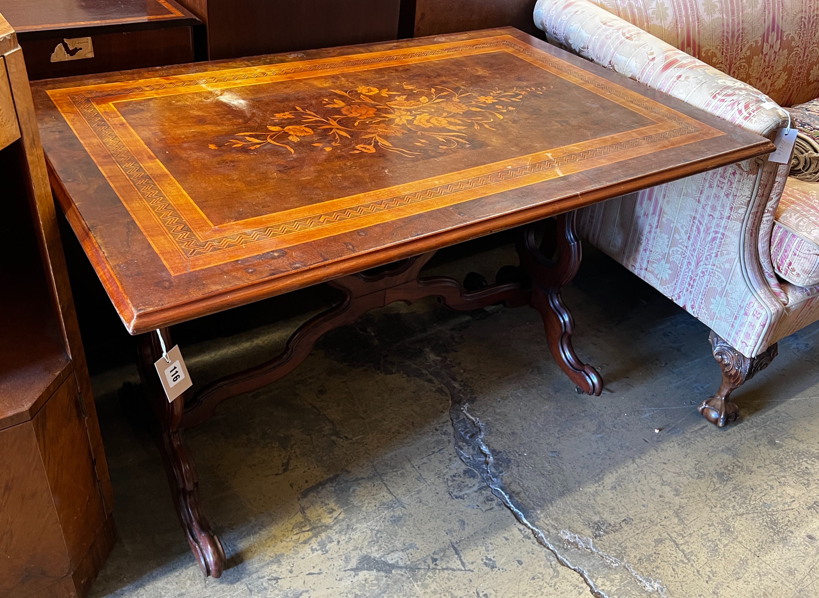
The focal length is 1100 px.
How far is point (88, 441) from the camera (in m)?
2.034
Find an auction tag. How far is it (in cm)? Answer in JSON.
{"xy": [173, 373], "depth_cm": 193.8}
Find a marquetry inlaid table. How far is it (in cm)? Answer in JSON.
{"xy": [349, 188], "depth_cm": 192.5}
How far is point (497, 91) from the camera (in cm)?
233.5
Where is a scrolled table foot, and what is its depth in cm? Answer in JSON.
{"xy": [179, 461], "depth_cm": 214.8}
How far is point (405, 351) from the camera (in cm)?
272.5
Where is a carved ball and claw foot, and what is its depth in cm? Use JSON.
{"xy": [731, 379], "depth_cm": 254.1}
